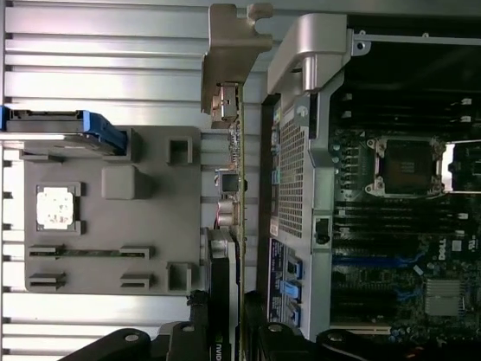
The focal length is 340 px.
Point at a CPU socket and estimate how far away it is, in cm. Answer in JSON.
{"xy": [407, 171], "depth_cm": 41.3}
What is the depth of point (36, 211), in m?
0.408
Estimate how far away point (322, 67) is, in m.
0.263
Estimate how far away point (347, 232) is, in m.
0.413
